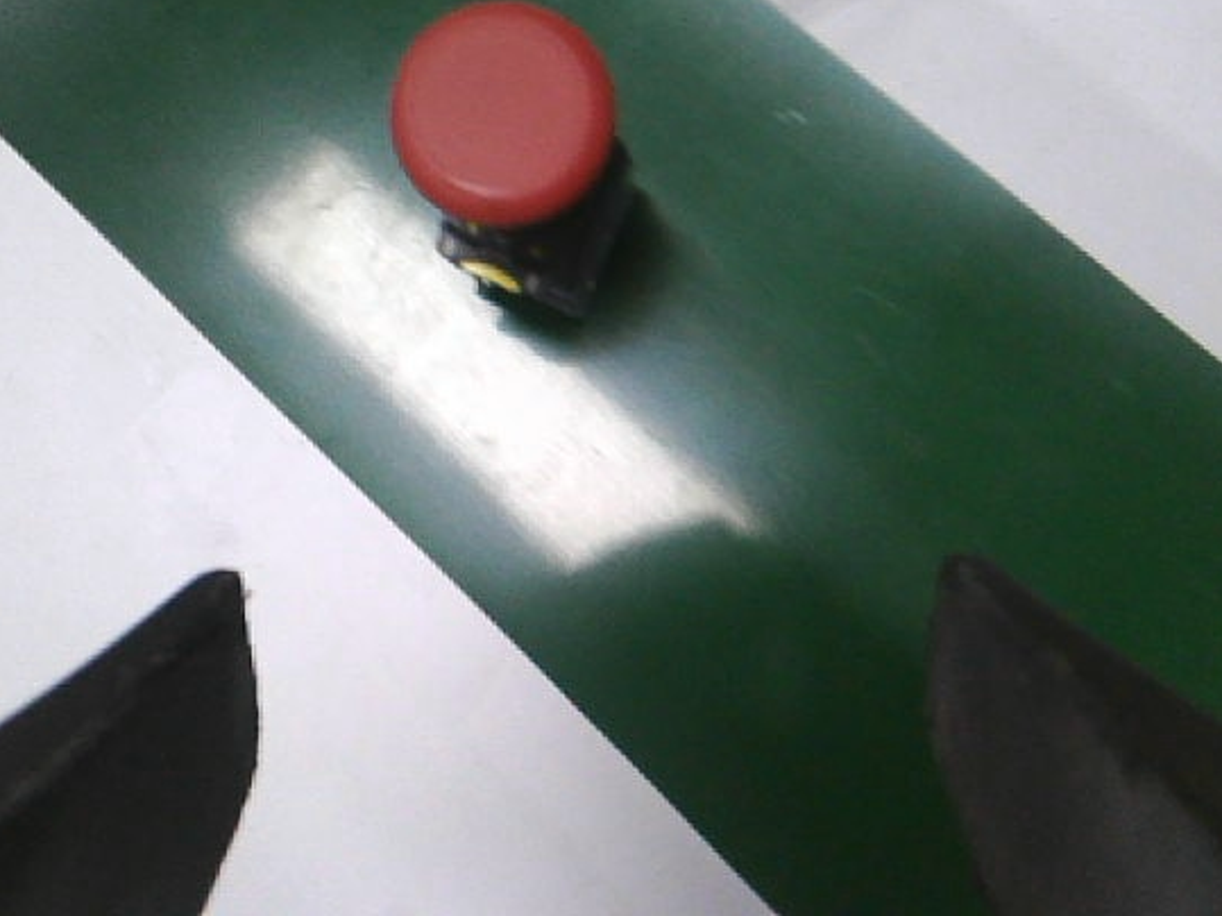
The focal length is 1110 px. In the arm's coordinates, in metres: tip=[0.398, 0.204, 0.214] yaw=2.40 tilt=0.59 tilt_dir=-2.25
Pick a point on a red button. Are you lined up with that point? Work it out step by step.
Red button: pixel (502, 87)
Spot straight below the gripper: (642, 627)
Error right in the picture ≈ -0.019 m
Error up in the picture ≈ 0.091 m
Picture right, in the arm's axes = (cos(yaw), sin(yaw)) = (cos(2.40), sin(2.40)) = (-0.737, 0.675)
Picture up, in the arm's axes = (-sin(yaw), cos(yaw)) = (-0.675, -0.737)
Move = error right × picture right + error up × picture up = -0.019 × (-0.737, 0.675) + 0.091 × (-0.675, -0.737) = (-0.047, -0.080) m
Target = tip + move = (0.398, 0.204) + (-0.047, -0.080) = (0.351, 0.124) m
Distance to move = √((-0.047)² + (-0.080)²) = 0.093 m
Lined up (within 0.02 m)? 0.093 ≥ 0.02, so no
